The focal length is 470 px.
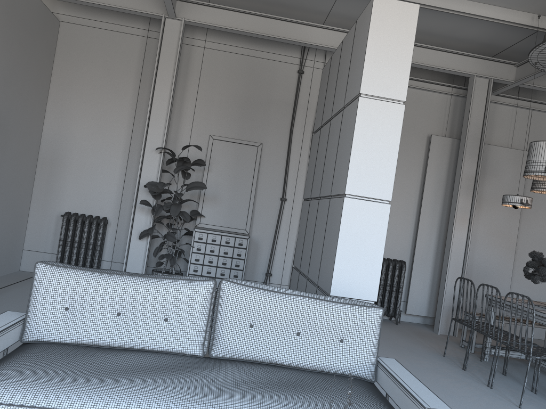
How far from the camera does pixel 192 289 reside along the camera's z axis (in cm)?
269

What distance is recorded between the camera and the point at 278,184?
7.38 m

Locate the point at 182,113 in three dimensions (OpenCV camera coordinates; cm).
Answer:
(-138, -139, 724)

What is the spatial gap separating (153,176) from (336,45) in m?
3.22

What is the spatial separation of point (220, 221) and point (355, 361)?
4.62 m

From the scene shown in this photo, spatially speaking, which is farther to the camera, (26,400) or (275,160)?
(275,160)

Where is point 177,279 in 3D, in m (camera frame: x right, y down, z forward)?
(-0.55, 0.43, 2.72)

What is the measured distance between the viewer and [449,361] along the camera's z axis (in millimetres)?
5435

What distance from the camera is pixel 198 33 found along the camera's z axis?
23.9 feet

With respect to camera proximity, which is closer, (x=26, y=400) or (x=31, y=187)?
(x=26, y=400)

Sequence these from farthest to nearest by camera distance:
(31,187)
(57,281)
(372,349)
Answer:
(31,187), (372,349), (57,281)

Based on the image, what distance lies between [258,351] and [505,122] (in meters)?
6.75

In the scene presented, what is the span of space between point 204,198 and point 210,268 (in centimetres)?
114

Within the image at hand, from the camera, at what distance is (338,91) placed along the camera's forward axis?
4.64m

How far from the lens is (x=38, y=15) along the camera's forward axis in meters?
6.33

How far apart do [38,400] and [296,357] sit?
4.39 feet

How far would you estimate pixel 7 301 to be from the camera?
5176mm

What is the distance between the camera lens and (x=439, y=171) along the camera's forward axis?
294 inches

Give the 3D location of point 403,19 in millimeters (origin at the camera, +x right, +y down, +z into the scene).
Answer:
(1061, -1508, 3847)

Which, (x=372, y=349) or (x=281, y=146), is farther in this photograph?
(x=281, y=146)

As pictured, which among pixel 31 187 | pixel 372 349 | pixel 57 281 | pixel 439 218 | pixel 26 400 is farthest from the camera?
pixel 439 218

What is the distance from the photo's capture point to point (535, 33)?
20.9 feet

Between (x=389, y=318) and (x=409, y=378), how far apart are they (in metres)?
5.15
